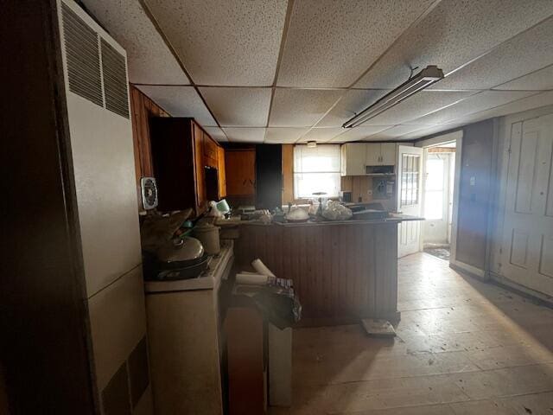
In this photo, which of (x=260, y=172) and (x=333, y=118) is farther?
(x=260, y=172)

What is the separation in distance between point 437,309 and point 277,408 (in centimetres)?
224

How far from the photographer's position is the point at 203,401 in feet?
4.41

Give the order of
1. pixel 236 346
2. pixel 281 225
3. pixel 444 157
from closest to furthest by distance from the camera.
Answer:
pixel 236 346 < pixel 281 225 < pixel 444 157

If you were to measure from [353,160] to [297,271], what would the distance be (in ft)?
10.4

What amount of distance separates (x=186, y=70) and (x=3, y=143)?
114 centimetres

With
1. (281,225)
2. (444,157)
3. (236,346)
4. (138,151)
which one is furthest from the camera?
(444,157)

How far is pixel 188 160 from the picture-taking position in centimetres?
201

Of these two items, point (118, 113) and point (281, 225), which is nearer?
point (118, 113)

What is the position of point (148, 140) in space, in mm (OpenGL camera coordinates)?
(-1104, 576, -1937)

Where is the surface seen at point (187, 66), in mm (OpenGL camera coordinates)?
(-609, 962, -1533)

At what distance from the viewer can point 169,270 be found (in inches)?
51.7

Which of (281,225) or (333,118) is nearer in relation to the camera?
(281,225)

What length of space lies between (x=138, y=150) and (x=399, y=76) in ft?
6.99

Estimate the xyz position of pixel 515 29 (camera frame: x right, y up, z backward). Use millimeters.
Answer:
(1330, 989, -1254)

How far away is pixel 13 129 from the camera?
78cm

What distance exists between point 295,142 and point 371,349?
12.3ft

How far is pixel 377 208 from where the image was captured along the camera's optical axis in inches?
100

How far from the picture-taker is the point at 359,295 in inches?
96.0

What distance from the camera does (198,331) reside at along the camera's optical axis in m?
1.31

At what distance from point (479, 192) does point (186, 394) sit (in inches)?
174

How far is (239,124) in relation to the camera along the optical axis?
3.13 metres

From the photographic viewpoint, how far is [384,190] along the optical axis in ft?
16.0
